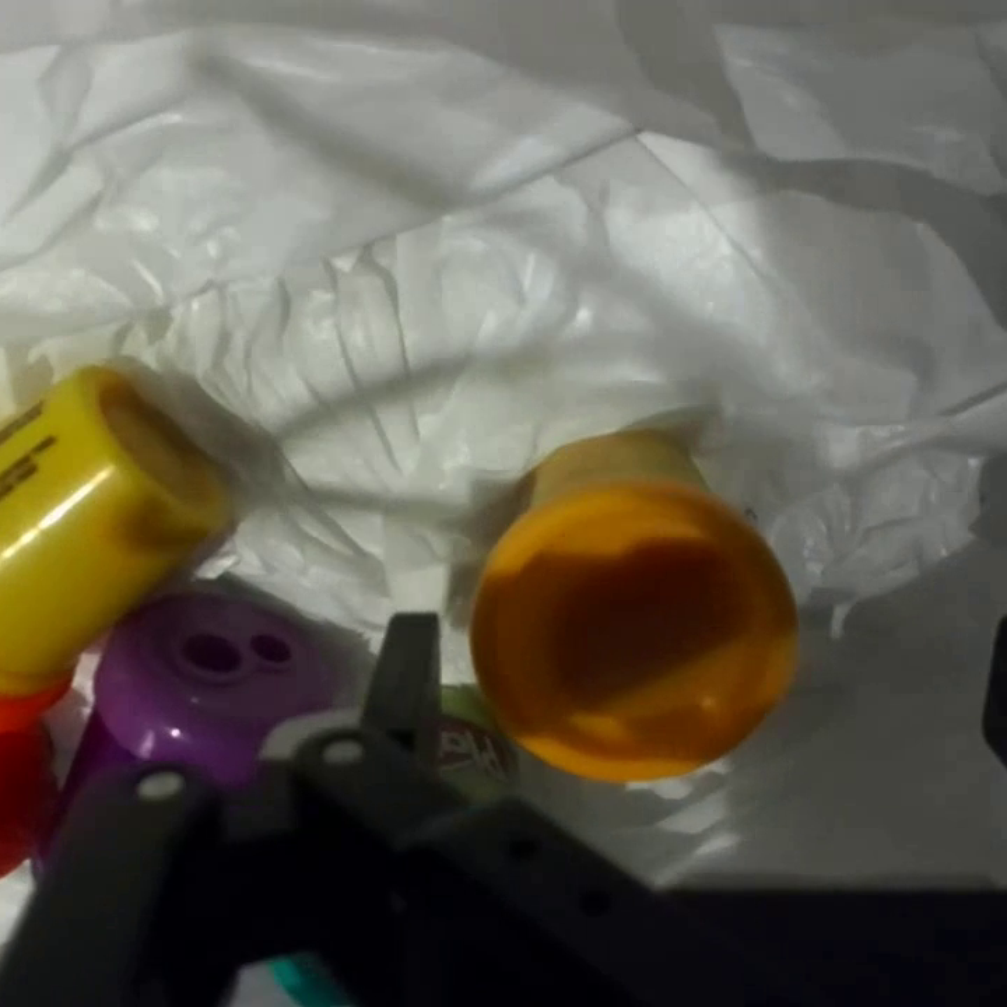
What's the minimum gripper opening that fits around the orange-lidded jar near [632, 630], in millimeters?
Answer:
roughly 51 millimeters
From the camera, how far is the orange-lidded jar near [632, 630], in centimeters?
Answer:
roughly 16.1 centimeters
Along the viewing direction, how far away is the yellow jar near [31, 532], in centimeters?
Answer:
roughly 17.1 centimeters
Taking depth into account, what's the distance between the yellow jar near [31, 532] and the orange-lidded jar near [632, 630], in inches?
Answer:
roughly 4.0 inches
